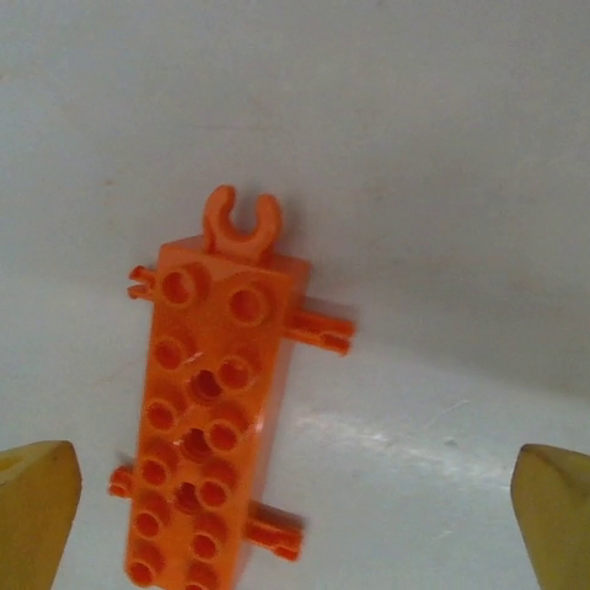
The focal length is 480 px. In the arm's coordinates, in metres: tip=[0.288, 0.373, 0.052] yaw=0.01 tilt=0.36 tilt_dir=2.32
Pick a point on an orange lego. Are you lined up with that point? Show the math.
Orange lego: pixel (225, 295)
Where the gripper would land: (329, 397)
Gap right in the image ~ -0.020 m
Gap up in the image ~ 0.030 m
Image right, in the arm's axes = (cos(yaw), sin(yaw)) = (cos(0.01), sin(0.01)) = (1.000, 0.010)
Image up, in the arm's axes = (-sin(yaw), cos(yaw)) = (-0.010, 1.000)
Move = gap right * image right + gap up * image up = -0.020 * (1.000, 0.010) + 0.030 * (-0.010, 1.000) = (-0.020, 0.030) m
Goal = tip + move = (0.288, 0.373) + (-0.020, 0.030) = (0.268, 0.403) m
Distance to move = sqrt((-0.020)**2 + 0.030**2) = 0.036 m
Lined up (within 0.02 m)? 0.036 >= 0.02, so no
